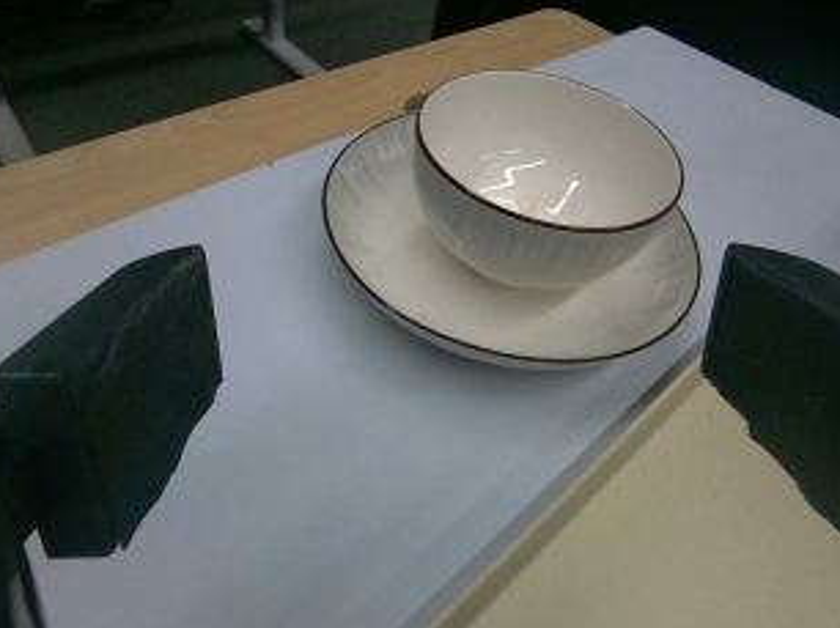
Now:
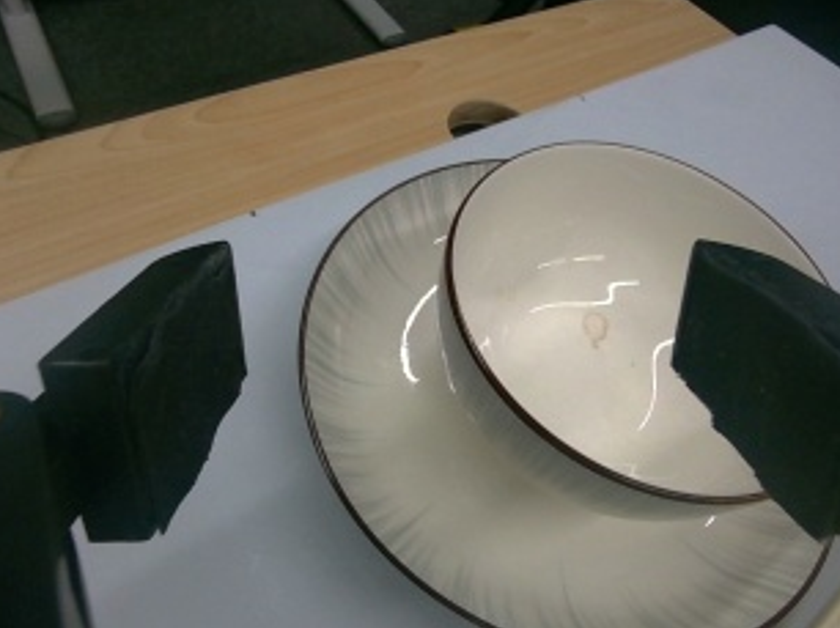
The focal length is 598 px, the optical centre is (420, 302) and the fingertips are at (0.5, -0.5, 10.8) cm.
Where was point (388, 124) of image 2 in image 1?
[359, 112]
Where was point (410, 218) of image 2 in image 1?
[386, 149]
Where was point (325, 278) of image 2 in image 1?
[333, 180]
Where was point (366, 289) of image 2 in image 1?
[361, 194]
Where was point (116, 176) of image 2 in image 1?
[157, 156]
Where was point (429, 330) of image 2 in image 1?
[409, 215]
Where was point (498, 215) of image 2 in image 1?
[447, 119]
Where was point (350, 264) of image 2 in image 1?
[349, 175]
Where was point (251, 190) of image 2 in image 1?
[261, 158]
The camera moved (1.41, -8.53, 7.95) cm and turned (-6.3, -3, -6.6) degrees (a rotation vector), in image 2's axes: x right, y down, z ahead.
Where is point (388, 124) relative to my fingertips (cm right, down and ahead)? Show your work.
Match in image 1: (359, 112)
Lens distortion: small
Corrected for the turn = (359, 112) rotated by (6.3, 3, 6.6) degrees = (415, 33)
Shift in y = 33 - 124 = -91 px
Pixels from centre = 33 - 302 = -269 px
Depth = (focal length * move down - pixels from centre * move ahead) / shift = (598 * (-8.53) - (-269) * 7.95) / (-91) = (-5100.94 - (-2138.55)) / (-91) = -2962.39 / (-91) = 32.6 cm
Right of the camera = (x - centre x) * depth / focal length = (388 - 420) * 32.6 / 598 = -1.7 cm
Down from the camera = (y - centre y) * depth / focal length = (124 - 302) * 32.6 / 598 = -9.7 cm
From the fingertips = (right, down, depth) - fingertips = (-1.7, -9.7, 32.6) - (0.5, -0.5, 10.8) = (-2.2, -9.2, 21.8) cm
If I closed now, would that point be between the fingertips? no
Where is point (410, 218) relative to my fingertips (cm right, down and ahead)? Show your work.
Match in image 1: (386, 149)
Lens distortion: small
Corrected for the turn = (386, 149) rotated by (6.3, 3, 6.6) degrees = (439, 76)
Shift in y = 76 - 218 = -142 px
Pixels from centre = 76 - 302 = -226 px
Depth = (focal length * move down - pixels from centre * move ahead) / shift = (598 * (-8.53) - (-226) * 7.95) / (-142) = (-5100.94 - (-1796.7)) / (-142) = -3304.24 / (-142) = 23.3 cm
Right of the camera = (x - centre x) * depth / focal length = (410 - 420) * 23.3 / 598 = -0.4 cm
Down from the camera = (y - centre y) * depth / focal length = (218 - 302) * 23.3 / 598 = -3.3 cm
From the fingertips = (right, down, depth) - fingertips = (-0.4, -3.3, 23.3) - (0.5, -0.5, 10.8) = (-0.9, -2.8, 12.5) cm
If I closed now, would that point be between the fingertips? no
